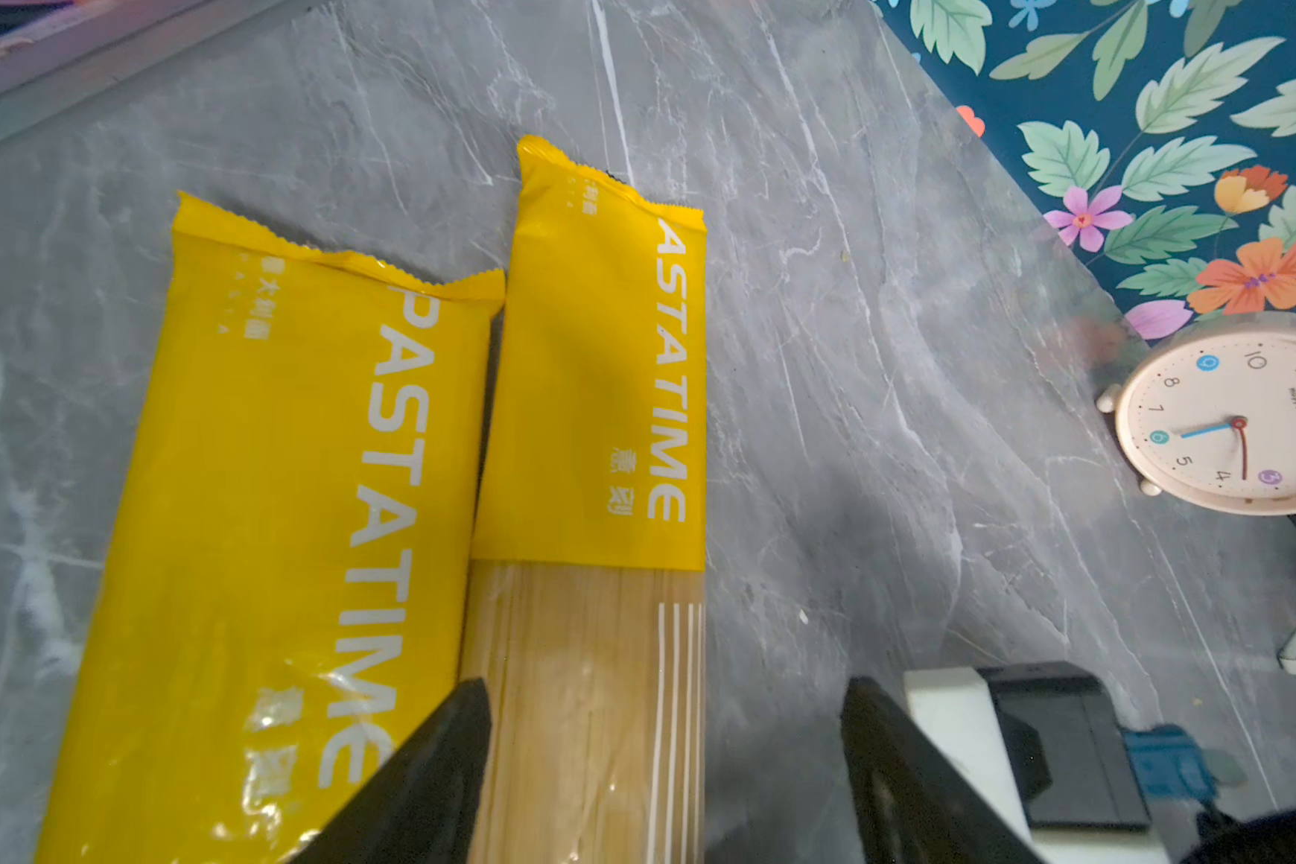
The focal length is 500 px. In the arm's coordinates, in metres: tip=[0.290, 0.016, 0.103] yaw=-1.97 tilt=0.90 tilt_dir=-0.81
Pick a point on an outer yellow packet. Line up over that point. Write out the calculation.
Outer yellow packet: at (271, 654)
Spot straight below the gripper: (567, 673)
Error right in the picture ≈ -0.075 m
Error up in the picture ≈ 0.008 m
Picture right, in the arm's axes = (cos(yaw), sin(yaw)) = (cos(-1.97), sin(-1.97)) = (-0.389, -0.921)
Picture up, in the arm's axes = (-sin(yaw), cos(yaw)) = (0.921, -0.389)
Move = error right × picture right + error up × picture up = -0.075 × (-0.389, -0.921) + 0.008 × (0.921, -0.389) = (0.037, 0.066) m
New position = tip + move = (0.290, 0.016) + (0.037, 0.066) = (0.327, 0.082) m
Distance to move = √(0.037² + 0.066²) = 0.076 m
Lined up to begin with (within 0.02 m)? 0.076 ≥ 0.02, so no
